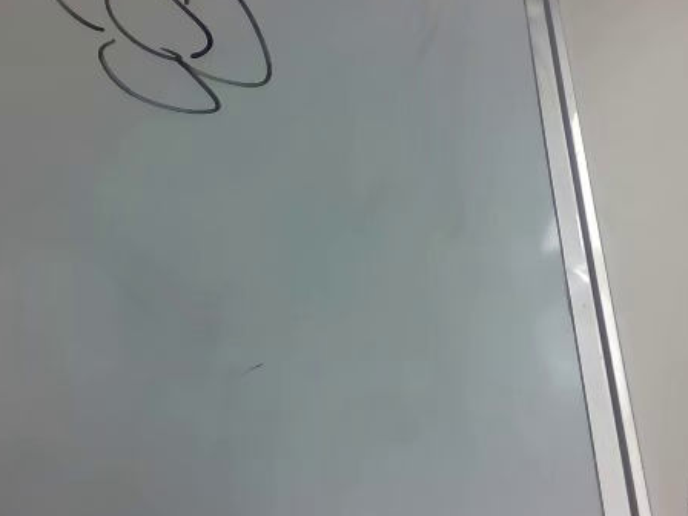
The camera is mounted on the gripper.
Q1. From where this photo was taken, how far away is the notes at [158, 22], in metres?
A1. It's 0.543 m away.

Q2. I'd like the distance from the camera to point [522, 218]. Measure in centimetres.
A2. About 47.4 cm.

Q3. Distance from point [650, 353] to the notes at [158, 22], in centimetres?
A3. I get 32.5 cm.

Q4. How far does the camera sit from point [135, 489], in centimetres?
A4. The camera is 37.7 cm from point [135, 489].

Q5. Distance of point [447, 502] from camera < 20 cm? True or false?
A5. False

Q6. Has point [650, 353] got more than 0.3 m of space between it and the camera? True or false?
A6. True

